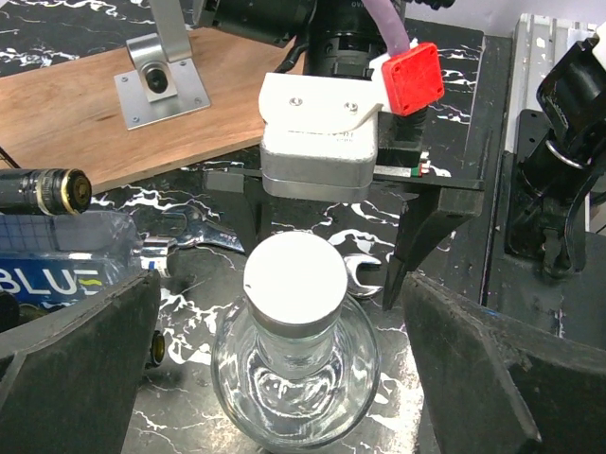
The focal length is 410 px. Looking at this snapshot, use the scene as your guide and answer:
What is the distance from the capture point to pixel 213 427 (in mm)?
319

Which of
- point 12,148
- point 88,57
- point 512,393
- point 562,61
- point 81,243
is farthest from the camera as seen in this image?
point 88,57

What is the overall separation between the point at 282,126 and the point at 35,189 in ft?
0.58

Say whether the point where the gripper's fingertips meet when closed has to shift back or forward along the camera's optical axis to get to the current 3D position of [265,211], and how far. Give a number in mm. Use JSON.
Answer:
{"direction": "forward", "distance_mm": 102}

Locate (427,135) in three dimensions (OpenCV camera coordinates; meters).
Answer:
(0.143, -0.105, 0.478)

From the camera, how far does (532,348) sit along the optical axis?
0.261 feet

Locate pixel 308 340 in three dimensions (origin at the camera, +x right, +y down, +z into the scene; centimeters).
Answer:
(0.2, 3.8, 13.6)

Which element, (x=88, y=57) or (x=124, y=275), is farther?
(x=88, y=57)

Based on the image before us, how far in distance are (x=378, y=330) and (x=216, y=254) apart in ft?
0.55

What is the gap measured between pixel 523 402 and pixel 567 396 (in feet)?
0.04

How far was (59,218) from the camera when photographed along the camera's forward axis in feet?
1.08

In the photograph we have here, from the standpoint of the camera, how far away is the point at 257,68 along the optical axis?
0.52m

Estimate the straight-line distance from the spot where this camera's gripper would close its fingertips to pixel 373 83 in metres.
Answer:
0.08

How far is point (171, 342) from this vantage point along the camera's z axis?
352mm

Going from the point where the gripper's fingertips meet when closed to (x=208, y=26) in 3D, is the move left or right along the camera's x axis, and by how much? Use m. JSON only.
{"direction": "left", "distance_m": 0.041}

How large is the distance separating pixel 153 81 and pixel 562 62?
393 mm

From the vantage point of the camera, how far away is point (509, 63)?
56.0 centimetres

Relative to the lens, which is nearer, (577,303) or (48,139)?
(577,303)

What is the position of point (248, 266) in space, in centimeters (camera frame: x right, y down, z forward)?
(-1.7, 1.2, 12.9)

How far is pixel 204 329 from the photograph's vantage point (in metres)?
0.36

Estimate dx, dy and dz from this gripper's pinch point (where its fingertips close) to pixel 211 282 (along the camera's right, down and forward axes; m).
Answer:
(-0.078, 0.033, 0.233)

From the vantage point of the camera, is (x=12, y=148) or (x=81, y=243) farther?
(x=12, y=148)

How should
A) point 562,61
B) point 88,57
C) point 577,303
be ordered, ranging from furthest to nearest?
1. point 88,57
2. point 577,303
3. point 562,61

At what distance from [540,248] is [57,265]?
42.6 cm

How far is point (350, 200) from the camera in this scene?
160mm

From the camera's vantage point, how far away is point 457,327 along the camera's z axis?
10.3 centimetres
